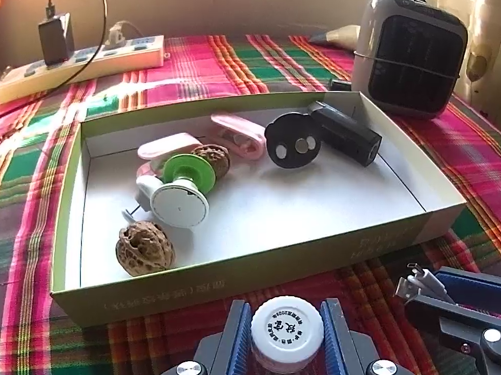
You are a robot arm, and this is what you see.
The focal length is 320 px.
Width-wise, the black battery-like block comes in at 29 mm.
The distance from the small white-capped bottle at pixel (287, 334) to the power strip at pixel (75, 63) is 412 mm.
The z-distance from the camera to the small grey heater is 268 mm.
